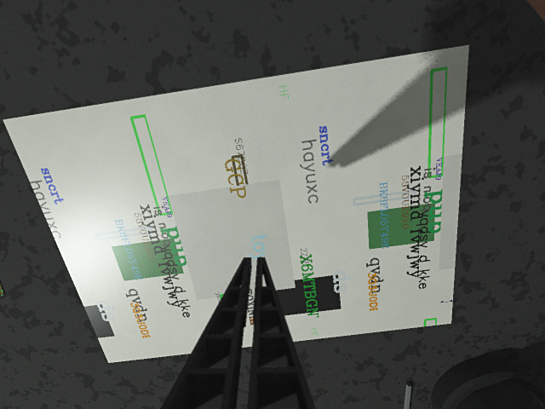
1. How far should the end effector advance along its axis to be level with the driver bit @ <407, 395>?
6 cm.
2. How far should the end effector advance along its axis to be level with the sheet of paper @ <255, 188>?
7 cm.
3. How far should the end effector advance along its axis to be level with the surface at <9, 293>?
7 cm.
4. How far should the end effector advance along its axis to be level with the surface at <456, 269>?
6 cm.
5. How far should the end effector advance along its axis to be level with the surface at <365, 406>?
6 cm.
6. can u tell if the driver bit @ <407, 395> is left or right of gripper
Right.
